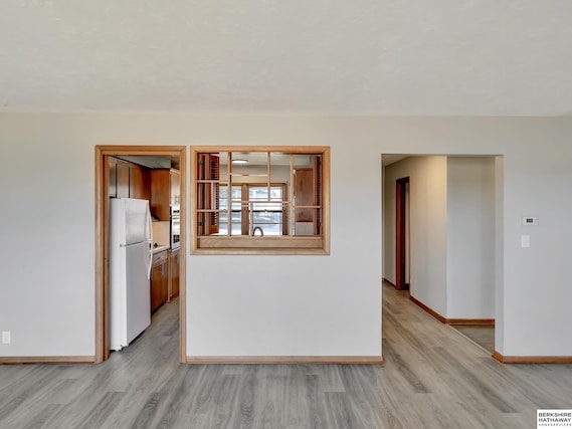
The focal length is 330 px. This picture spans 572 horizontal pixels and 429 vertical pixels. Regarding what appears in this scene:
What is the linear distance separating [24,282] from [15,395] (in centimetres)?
99

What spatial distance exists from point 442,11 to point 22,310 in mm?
4009

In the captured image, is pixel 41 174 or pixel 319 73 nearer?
pixel 319 73

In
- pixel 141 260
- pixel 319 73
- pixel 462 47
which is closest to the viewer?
pixel 462 47

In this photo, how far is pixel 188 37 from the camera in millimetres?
1765

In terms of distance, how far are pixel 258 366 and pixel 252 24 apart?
277cm

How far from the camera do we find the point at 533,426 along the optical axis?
7.30 ft

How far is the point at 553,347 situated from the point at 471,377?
98cm

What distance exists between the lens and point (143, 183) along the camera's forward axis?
15.7 ft

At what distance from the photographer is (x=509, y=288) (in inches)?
125

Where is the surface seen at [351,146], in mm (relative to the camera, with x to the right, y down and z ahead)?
(624, -652, 3175)

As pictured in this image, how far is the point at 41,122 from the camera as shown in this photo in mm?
3163

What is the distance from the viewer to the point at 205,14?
1559 mm

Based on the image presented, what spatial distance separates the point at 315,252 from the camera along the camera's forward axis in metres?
3.17

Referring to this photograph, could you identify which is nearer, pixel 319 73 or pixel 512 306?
pixel 319 73

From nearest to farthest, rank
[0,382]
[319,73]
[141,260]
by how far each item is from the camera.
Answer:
[319,73] → [0,382] → [141,260]

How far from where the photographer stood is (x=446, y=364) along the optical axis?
3.14m

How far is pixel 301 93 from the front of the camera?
8.50ft

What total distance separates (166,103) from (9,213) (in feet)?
6.06

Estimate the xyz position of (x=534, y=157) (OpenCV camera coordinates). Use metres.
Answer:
(2.38, -0.55, 3.17)

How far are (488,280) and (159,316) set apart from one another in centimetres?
440

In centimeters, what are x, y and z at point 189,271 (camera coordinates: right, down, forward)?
(-92, 55, 318)

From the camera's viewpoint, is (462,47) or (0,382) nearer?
(462,47)
